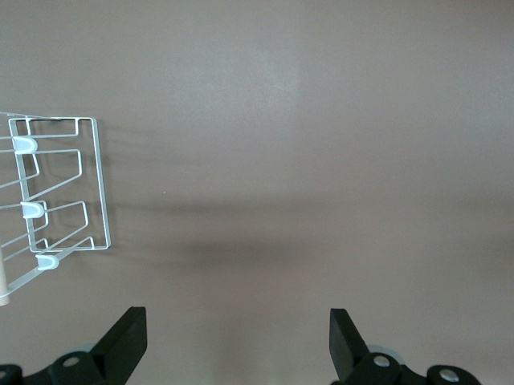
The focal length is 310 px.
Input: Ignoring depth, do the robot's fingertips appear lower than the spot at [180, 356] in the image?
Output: No.
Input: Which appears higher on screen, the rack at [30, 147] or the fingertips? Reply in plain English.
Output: The rack at [30, 147] is higher in the image.
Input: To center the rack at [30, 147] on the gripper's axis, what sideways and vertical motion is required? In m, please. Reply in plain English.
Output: In the gripper frame, pointing the fingers straight at the rack at [30, 147] calls for a shift of 0.272 m left and 0.102 m up.
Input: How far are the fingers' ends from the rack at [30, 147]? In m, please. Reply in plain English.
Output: The rack is located 0.367 m from the end effector's fingertips.
